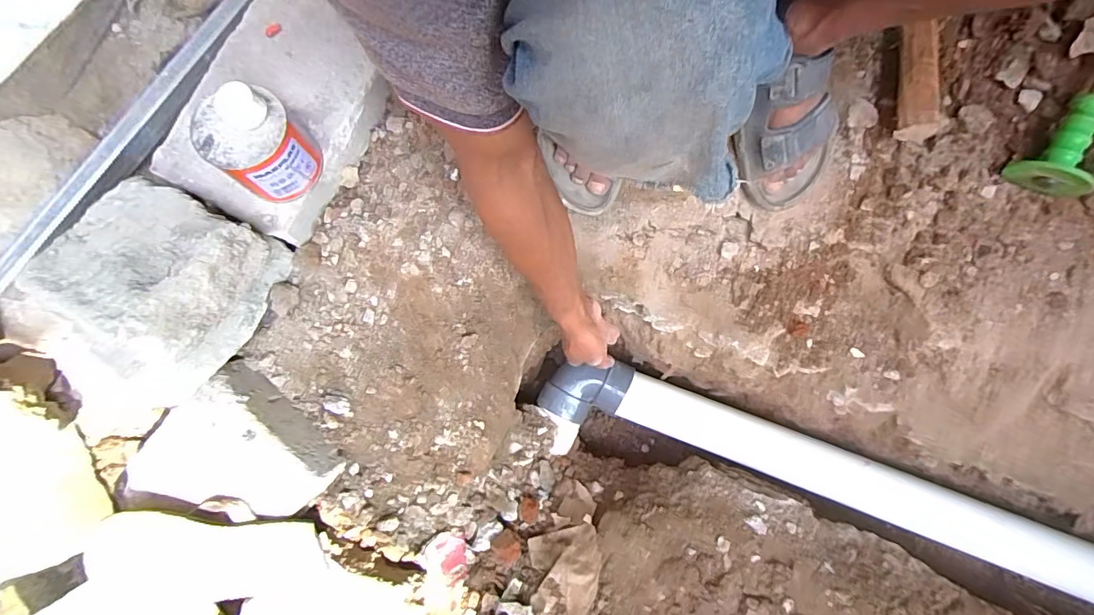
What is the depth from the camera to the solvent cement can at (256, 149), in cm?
55.3
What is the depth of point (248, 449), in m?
0.567
